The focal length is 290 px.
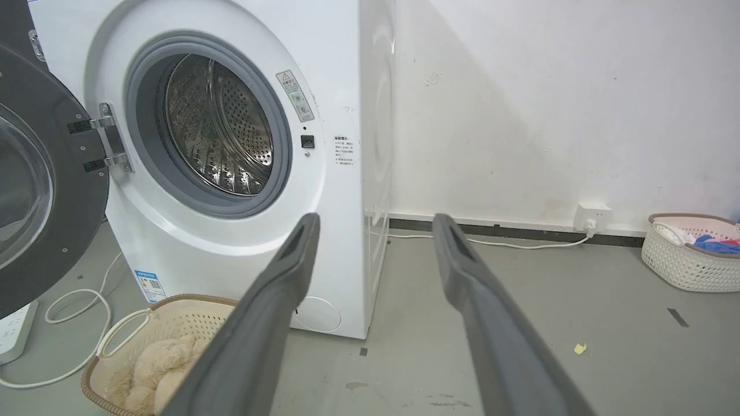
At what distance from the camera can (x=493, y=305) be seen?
73mm

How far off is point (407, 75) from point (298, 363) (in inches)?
32.87

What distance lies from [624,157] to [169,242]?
1270 mm

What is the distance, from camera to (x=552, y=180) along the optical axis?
0.92 metres

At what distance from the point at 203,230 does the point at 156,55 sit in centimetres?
33.8

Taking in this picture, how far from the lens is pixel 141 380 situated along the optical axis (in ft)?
1.60

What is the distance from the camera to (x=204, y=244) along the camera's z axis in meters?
0.61

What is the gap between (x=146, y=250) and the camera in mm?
648

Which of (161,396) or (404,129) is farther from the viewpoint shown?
(404,129)

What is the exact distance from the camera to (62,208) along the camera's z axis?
47.3 centimetres

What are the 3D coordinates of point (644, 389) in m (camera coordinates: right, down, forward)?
(0.560, 0.378, 0.542)

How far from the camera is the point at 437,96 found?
878 mm

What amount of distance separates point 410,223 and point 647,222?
79.4cm

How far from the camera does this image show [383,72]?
615 mm

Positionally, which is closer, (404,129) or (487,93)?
(487,93)

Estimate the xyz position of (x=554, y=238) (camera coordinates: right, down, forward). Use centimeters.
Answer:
(65.5, 12.2, 99.4)

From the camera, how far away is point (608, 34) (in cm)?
72.7

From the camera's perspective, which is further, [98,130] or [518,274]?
[518,274]

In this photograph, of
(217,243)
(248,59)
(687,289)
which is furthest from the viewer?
(687,289)

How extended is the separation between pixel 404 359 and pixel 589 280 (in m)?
0.62

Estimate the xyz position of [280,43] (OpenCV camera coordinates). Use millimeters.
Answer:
(-131, -236, 411)

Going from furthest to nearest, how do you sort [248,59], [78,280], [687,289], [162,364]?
[78,280] > [687,289] > [162,364] > [248,59]

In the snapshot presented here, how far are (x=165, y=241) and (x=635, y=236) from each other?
1.39 metres
